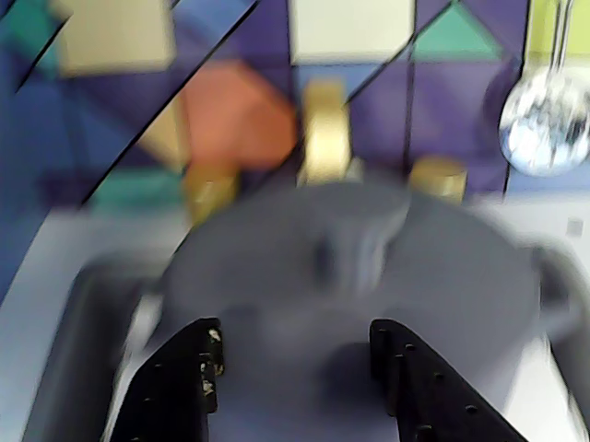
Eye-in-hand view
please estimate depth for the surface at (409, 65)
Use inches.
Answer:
Around 12.4 in.
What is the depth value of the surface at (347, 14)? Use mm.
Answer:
Depth: 298 mm.
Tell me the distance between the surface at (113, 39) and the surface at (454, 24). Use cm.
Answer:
Approximately 17.4 cm.
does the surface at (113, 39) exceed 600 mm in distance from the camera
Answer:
no
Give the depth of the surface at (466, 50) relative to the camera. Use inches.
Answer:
Approximately 12.2 in.
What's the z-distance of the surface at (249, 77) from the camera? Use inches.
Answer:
I'd estimate 12.4 in.
